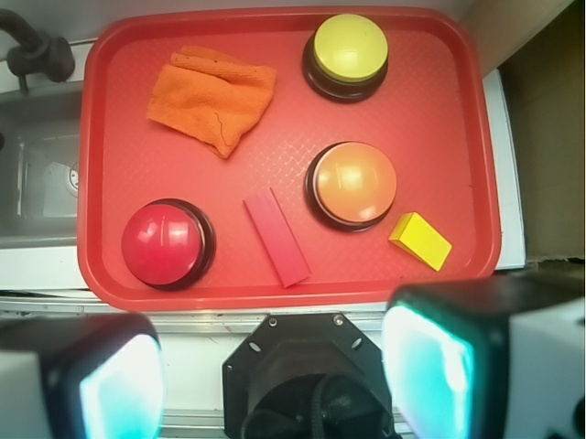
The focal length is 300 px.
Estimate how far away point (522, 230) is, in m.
0.305
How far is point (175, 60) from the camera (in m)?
0.305
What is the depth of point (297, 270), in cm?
28.5
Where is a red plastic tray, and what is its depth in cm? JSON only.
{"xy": [101, 165], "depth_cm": 30.1}
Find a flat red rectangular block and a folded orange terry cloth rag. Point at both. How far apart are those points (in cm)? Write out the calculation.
Flat red rectangular block: at (276, 239), depth ≈ 28.8 cm
Folded orange terry cloth rag: at (211, 107), depth ≈ 30.4 cm
Offset across the image ≈ 14.8 cm
Depth offset = 30.4 - 28.8 = 1.6 cm
Distance = sqrt(offset across the image^2 + depth offset^2) = sqrt(14.8^2 + 1.6^2) = 14.9 cm
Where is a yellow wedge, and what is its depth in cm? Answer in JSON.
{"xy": [422, 240], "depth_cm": 28.2}
